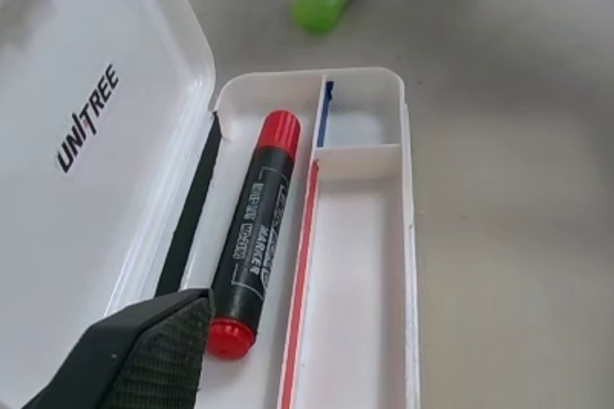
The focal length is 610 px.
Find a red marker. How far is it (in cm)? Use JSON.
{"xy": [247, 236], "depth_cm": 18.4}
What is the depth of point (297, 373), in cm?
16.7
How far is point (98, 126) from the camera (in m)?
0.172
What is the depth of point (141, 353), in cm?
7.4
